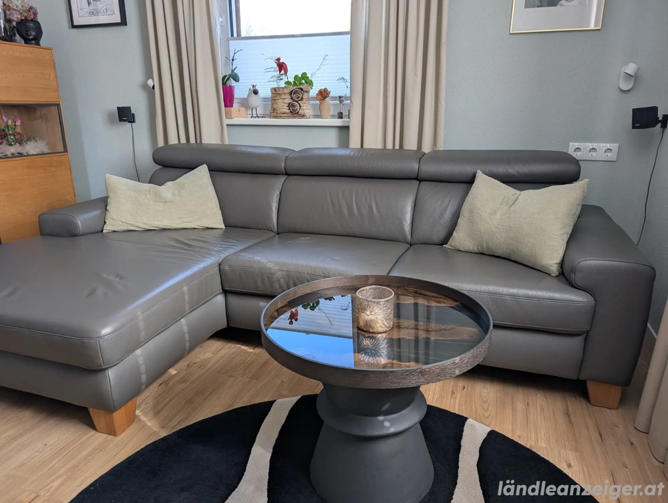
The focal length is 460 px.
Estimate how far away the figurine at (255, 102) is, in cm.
291.2
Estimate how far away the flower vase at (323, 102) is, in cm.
277.0
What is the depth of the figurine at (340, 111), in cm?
273.1
